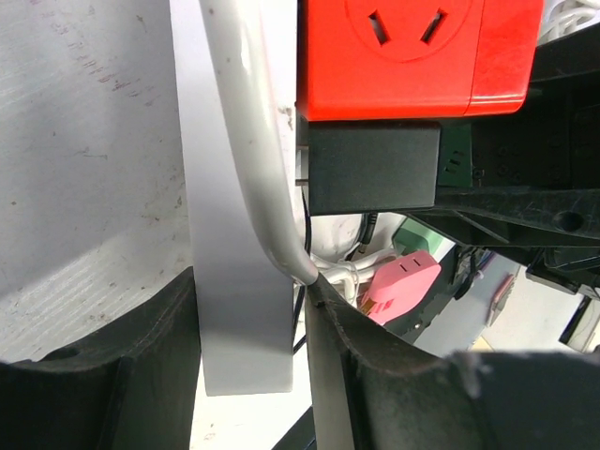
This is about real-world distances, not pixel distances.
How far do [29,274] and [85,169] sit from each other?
0.042 m

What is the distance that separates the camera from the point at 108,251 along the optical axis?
155 millimetres

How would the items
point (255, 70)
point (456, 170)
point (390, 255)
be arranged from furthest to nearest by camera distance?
1. point (390, 255)
2. point (456, 170)
3. point (255, 70)

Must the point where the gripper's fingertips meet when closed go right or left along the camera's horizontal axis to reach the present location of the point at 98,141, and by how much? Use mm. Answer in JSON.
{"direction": "left", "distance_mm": 52}

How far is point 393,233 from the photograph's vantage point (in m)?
0.353

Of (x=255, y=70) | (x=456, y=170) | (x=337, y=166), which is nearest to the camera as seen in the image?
(x=255, y=70)

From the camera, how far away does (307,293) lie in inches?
4.55

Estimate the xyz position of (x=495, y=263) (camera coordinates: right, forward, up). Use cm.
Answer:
(36.1, 77.9, -7.3)

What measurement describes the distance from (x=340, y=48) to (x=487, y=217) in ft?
0.364

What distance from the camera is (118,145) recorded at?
14.0cm

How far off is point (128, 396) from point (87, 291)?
0.107m

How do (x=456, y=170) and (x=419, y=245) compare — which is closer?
(x=456, y=170)

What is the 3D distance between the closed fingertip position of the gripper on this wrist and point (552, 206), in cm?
12.2

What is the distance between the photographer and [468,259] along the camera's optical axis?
0.563 metres

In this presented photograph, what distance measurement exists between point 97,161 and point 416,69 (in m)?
0.106

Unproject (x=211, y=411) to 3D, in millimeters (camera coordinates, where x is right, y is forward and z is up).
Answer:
(-59, 261, -123)

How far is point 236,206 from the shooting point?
0.113m

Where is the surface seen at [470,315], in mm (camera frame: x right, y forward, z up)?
(331, 814, -177)

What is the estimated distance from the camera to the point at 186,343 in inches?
4.09

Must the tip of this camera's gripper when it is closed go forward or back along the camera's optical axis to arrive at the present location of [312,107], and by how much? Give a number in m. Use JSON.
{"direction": "back", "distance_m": 0.043}

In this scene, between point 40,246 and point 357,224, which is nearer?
point 40,246

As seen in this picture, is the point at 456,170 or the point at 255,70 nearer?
the point at 255,70

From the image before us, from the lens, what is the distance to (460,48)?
104 millimetres

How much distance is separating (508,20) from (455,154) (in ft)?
0.636

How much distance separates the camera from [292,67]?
0.103m

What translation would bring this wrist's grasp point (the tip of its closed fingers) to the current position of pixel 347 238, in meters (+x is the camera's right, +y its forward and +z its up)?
(0.050, 0.149, 0.009)

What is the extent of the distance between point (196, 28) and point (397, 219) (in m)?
0.278
